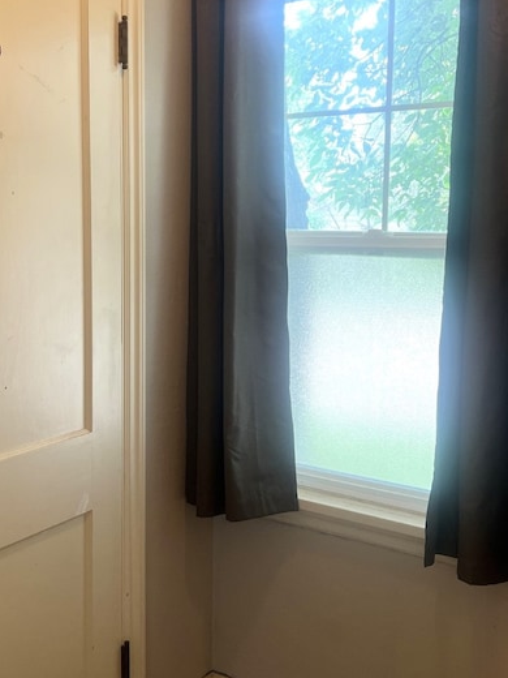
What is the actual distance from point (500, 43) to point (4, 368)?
1.25m

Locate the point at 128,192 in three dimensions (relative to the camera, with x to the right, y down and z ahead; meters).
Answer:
(-0.31, -0.36, 1.91)

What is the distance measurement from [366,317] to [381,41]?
0.72 m

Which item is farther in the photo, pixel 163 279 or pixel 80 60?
pixel 163 279

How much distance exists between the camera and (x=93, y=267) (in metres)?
1.83

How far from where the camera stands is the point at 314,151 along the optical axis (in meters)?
2.13

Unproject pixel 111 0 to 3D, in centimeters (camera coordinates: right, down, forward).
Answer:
(-34, -80, 180)

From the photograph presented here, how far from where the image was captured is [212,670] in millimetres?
2444

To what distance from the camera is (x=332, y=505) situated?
2.14m

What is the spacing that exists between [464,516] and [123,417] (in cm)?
84

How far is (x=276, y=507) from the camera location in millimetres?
2140

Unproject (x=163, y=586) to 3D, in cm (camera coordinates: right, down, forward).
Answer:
(-25, 69, 221)

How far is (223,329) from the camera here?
2.07 meters

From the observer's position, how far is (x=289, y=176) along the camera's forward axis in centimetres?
217

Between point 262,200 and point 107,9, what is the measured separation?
0.60 metres

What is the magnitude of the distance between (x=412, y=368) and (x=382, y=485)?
1.08ft

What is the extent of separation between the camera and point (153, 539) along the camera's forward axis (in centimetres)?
215

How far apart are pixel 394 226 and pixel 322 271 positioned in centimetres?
24

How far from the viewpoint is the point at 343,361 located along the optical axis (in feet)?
7.08

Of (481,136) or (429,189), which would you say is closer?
(481,136)
